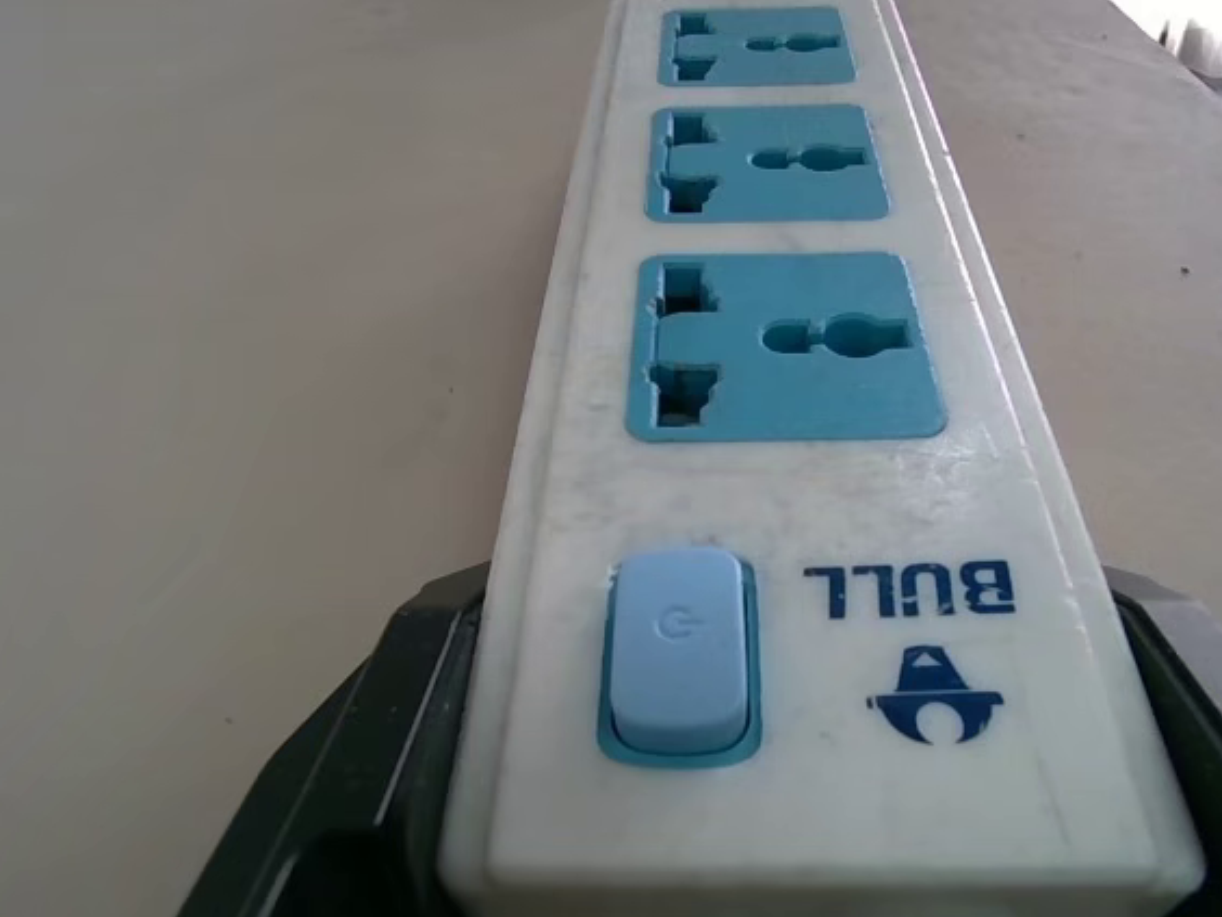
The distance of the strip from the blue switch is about 0.7 inches.
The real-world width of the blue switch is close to 0.5 inches.
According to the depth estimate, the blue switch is 2.6 inches from the camera.
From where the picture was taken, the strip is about 3.0 inches away.
